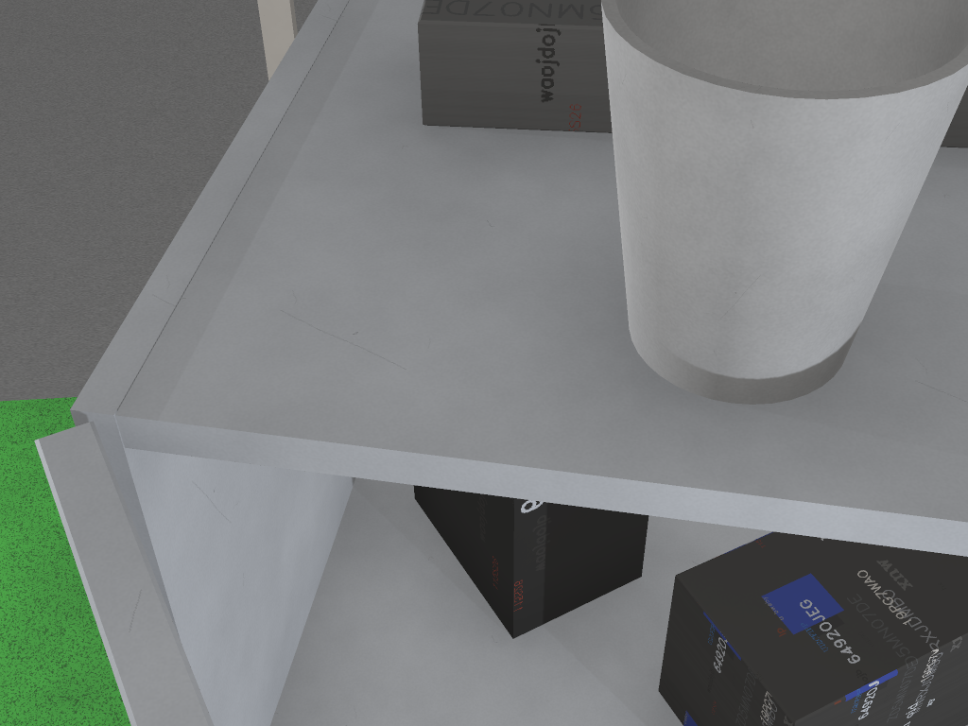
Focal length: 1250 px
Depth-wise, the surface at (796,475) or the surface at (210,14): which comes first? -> the surface at (796,475)
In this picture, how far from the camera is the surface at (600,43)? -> 367 mm
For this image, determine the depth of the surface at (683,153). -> 250 mm
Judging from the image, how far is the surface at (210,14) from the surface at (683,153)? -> 3213 mm
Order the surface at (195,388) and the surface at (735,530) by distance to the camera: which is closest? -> the surface at (195,388)
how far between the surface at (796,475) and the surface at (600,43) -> 151 mm
